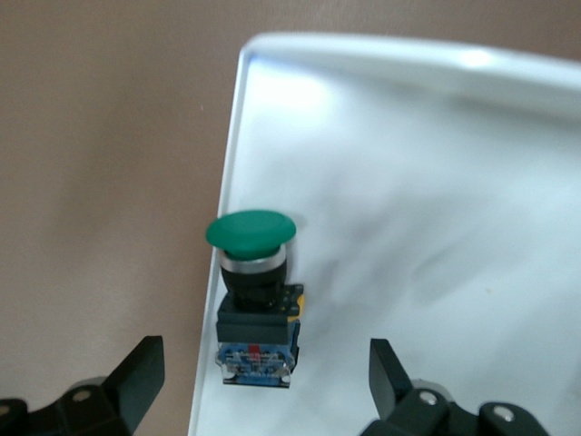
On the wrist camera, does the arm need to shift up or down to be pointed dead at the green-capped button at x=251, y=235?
Up.
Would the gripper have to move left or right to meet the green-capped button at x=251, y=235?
Left.
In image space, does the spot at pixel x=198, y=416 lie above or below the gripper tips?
Below.
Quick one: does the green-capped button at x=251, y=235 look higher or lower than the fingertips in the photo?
Higher.
